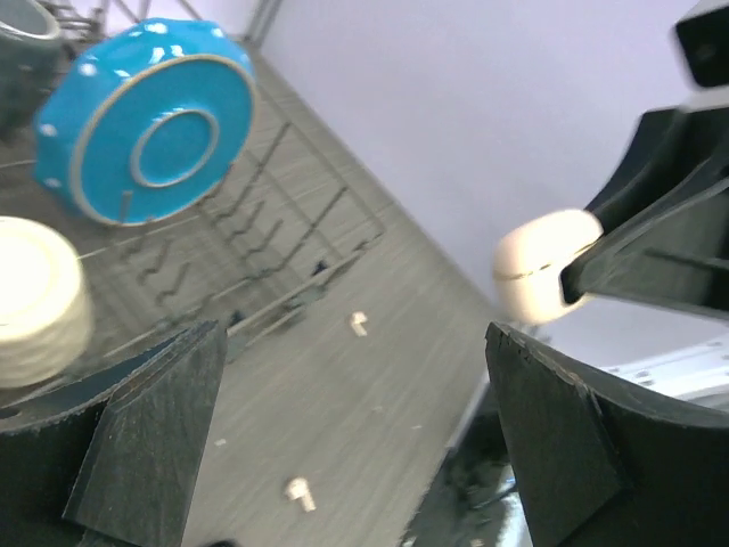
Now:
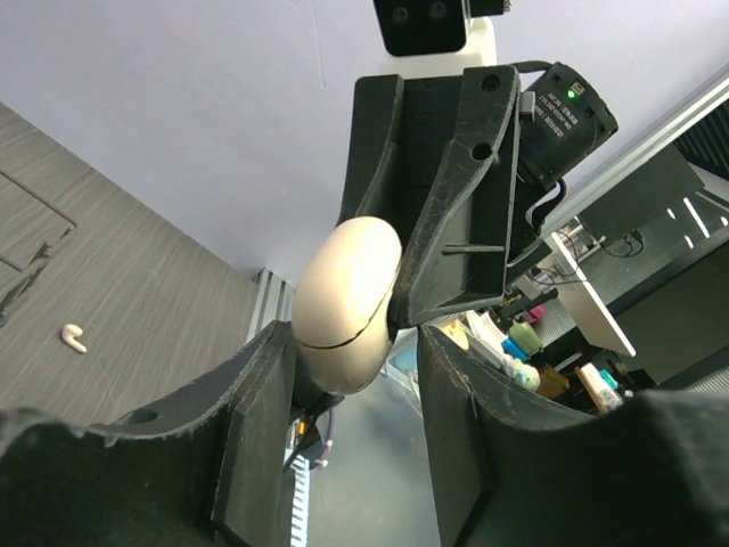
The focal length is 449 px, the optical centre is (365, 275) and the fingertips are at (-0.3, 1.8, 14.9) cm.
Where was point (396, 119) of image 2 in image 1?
[669, 145]
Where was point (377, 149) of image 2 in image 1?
[638, 169]
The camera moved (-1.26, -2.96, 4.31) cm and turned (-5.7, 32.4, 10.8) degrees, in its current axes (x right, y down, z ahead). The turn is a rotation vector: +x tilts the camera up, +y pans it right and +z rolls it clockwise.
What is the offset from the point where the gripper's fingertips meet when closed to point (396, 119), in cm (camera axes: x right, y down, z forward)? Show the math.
Same point in image 1: (669, 145)
Lens distortion: too large to triangulate
Depth: about 20.1 cm
Right of the camera = (x - centre x) * depth / focal length = (396 - 365) * 20.1 / 449 = 1.4 cm
Down from the camera = (y - centre y) * depth / focal length = (119 - 275) * 20.1 / 449 = -7.0 cm
Offset = (right, down, depth) - fingertips = (1.4, -7.0, 20.1) - (-0.3, 1.8, 14.9) = (1.7, -8.8, 5.2) cm
Between the fingers? no
